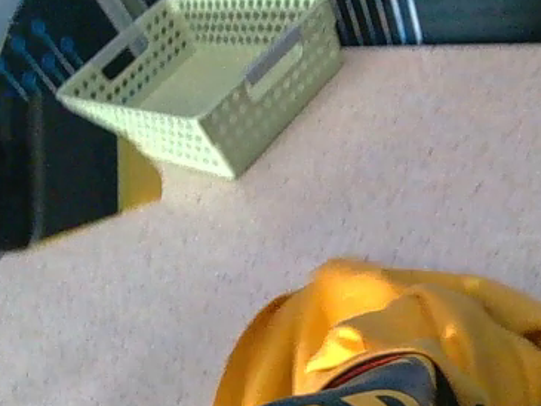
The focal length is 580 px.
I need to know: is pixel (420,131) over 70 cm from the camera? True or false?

false

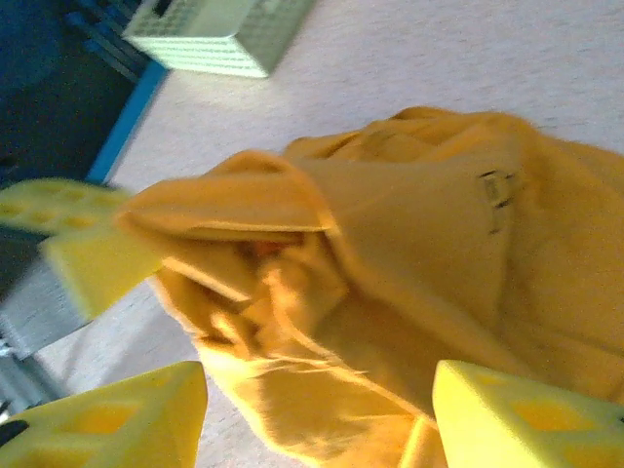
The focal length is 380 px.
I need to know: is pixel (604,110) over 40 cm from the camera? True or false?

false

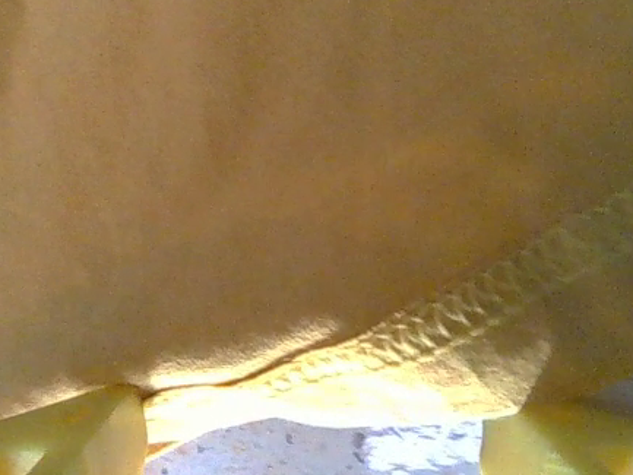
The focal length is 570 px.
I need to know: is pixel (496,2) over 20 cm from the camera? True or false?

false

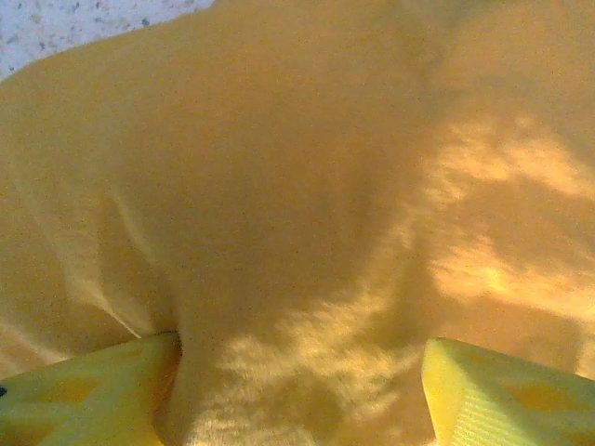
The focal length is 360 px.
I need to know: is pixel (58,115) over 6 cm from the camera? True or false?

true

